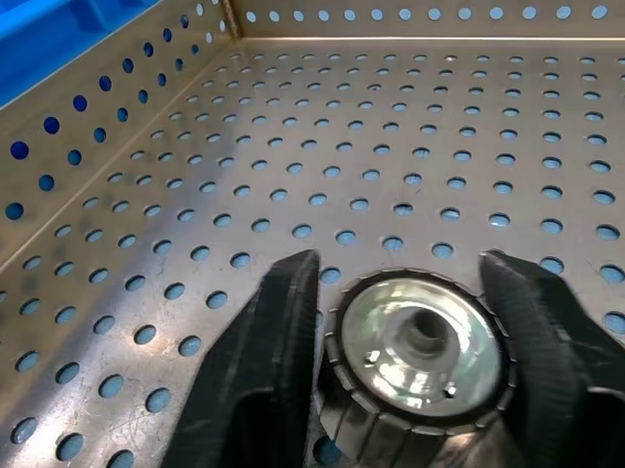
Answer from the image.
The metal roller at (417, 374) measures 3.2 centimetres across.
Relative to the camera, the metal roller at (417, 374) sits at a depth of 7.4 centimetres.
